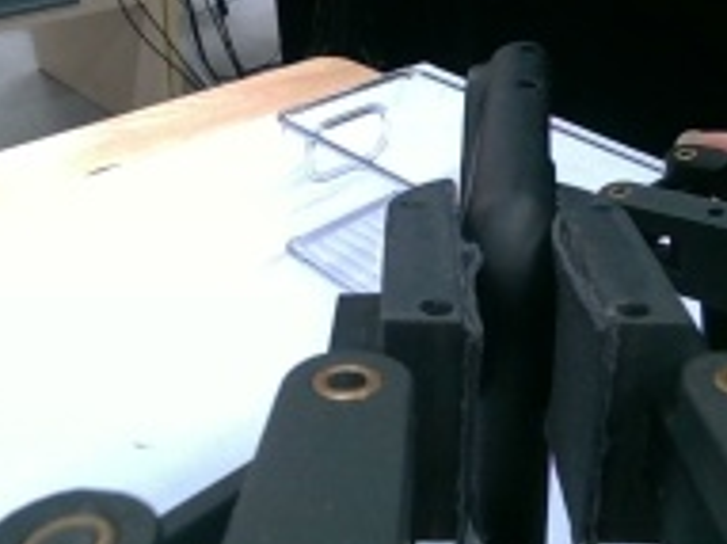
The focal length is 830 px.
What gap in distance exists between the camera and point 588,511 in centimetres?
8.3

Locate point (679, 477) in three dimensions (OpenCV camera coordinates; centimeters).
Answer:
(2.8, 1.8, 7.4)

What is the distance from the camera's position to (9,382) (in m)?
0.338

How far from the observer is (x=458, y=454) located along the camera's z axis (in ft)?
0.272

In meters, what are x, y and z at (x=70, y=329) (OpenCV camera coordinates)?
(-0.125, 0.024, 0.366)

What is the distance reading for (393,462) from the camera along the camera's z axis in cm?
6.3

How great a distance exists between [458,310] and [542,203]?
28 millimetres

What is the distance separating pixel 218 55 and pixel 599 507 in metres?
1.877

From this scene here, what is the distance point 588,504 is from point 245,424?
0.251 m

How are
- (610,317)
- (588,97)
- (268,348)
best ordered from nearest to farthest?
(610,317)
(268,348)
(588,97)

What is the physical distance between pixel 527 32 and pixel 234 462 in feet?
4.131

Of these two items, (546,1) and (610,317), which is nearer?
(610,317)

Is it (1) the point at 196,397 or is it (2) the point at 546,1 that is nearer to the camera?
(1) the point at 196,397

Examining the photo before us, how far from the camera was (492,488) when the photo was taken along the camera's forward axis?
99mm

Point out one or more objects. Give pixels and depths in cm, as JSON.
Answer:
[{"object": "case", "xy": [508, 207], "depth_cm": 9.8}]

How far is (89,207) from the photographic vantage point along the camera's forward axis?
17.53 inches

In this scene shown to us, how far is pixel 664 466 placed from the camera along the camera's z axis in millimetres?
77

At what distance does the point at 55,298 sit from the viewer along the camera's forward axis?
383mm
